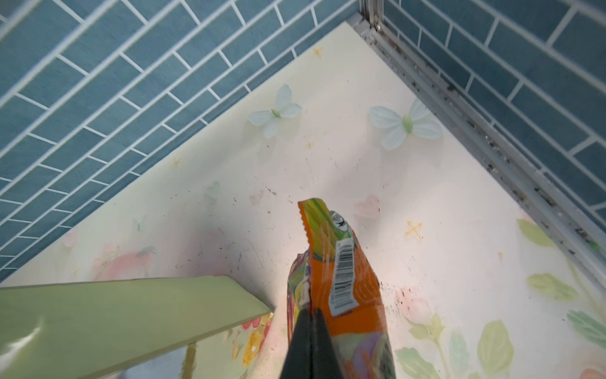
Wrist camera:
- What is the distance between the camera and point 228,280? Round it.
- Roughly 34cm.
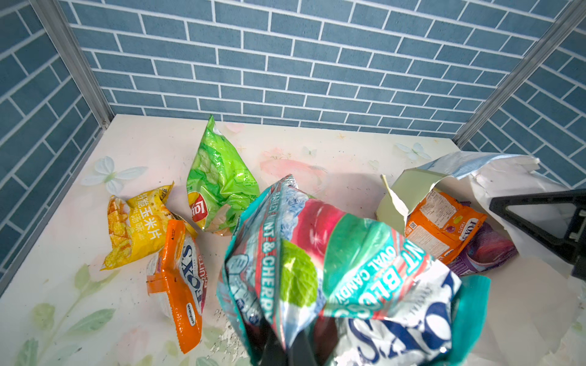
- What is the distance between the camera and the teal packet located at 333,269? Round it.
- Roughly 8cm.
